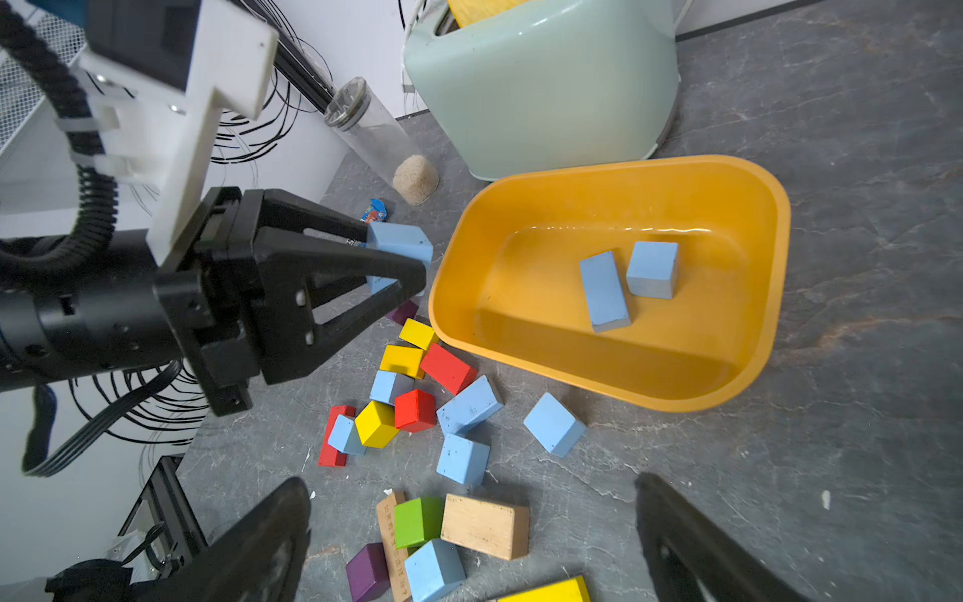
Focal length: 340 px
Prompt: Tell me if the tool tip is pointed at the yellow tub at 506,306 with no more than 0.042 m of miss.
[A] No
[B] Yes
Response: [A]

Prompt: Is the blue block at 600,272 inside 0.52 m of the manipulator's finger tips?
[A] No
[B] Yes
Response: [B]

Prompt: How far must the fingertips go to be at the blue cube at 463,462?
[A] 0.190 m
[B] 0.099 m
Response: [A]

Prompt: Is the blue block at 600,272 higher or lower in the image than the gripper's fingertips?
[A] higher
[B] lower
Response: [A]

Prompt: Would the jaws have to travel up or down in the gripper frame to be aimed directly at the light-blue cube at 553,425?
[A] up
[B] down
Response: [B]

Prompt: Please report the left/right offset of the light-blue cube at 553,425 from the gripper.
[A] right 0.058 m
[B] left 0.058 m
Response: [A]

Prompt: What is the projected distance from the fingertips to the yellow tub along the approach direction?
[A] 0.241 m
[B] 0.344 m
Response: [A]

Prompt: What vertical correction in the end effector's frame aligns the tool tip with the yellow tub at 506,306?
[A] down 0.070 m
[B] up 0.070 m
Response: [A]

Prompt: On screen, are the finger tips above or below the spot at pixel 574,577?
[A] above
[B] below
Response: [A]

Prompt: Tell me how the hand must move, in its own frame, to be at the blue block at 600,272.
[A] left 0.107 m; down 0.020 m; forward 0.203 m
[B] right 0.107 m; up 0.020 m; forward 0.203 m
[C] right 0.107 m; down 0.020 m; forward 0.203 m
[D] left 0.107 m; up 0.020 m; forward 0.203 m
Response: [C]

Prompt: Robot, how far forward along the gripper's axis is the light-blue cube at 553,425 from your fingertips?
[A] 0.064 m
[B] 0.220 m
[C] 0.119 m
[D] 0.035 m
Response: [C]

